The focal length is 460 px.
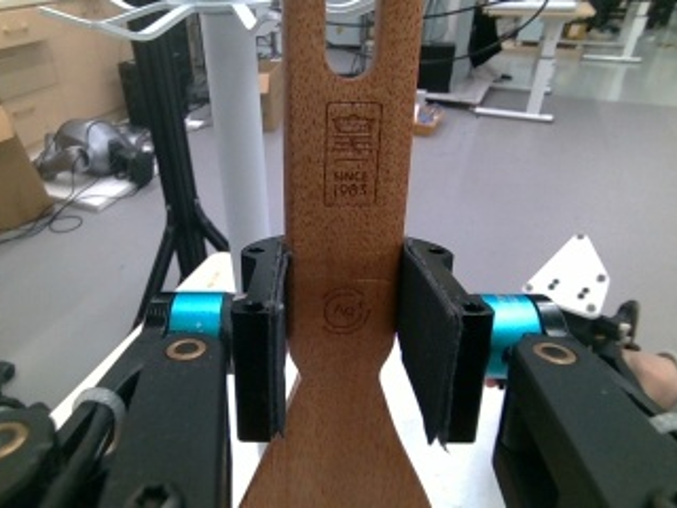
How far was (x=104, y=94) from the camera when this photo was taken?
2801 millimetres

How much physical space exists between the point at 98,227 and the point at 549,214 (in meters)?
1.99

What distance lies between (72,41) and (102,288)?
69.61 inches

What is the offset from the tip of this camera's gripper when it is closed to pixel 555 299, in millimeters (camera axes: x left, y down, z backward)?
(-161, 28, -244)

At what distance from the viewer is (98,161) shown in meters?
2.18

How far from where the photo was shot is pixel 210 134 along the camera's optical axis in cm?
286.0

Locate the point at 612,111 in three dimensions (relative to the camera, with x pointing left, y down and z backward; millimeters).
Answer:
(-1904, -1000, -3364)

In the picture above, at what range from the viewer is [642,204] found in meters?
2.20

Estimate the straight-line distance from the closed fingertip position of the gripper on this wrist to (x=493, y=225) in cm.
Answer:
200.9

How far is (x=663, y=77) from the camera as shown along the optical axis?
413.9 centimetres

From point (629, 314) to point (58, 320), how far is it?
5.263ft

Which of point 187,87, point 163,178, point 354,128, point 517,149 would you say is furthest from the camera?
point 187,87

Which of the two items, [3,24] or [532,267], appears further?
[3,24]

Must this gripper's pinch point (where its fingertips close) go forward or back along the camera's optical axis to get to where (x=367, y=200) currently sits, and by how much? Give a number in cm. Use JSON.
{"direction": "back", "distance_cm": 1.9}

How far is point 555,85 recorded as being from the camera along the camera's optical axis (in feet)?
12.75

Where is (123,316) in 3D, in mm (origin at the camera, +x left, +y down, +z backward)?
(727, 212, -1489)

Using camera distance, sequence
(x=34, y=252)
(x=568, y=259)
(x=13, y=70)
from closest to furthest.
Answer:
(x=568, y=259)
(x=34, y=252)
(x=13, y=70)

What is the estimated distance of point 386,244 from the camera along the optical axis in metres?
0.10

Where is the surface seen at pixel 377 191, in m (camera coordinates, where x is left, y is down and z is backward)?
(-0.008, -0.013, -0.093)

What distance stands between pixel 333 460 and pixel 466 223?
1995mm

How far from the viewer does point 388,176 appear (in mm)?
93

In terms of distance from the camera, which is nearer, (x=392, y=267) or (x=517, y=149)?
(x=392, y=267)

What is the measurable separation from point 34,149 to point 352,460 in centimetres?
297.3

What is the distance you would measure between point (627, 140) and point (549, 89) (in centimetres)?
112.9

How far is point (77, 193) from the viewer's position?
2.11m

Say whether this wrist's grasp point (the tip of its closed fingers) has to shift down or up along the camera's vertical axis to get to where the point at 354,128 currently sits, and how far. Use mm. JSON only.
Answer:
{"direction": "up", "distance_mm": 31}

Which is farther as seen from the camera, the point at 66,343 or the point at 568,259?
the point at 66,343
